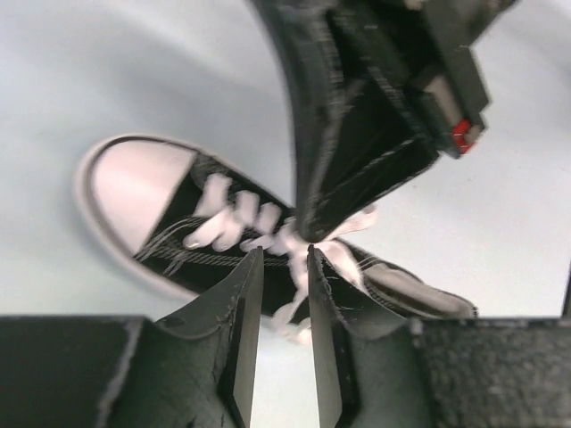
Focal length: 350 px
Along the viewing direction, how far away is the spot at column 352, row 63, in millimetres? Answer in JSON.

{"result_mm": 119}

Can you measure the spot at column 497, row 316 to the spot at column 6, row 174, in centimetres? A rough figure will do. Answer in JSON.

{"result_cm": 39}

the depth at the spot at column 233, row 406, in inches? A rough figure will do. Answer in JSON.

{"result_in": 3}

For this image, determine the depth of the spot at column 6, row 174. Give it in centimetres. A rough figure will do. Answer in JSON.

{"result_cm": 22}

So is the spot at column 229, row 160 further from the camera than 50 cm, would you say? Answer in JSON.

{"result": false}

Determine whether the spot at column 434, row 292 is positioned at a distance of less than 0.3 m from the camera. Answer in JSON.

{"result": true}

